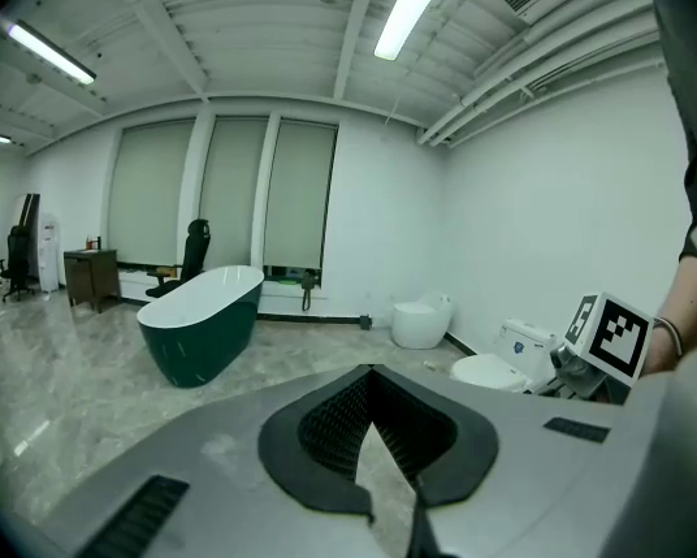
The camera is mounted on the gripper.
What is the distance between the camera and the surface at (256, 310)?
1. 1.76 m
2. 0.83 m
1.
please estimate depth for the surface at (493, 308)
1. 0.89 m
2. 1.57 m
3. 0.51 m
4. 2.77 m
2.
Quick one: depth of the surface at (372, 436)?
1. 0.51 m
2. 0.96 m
2.
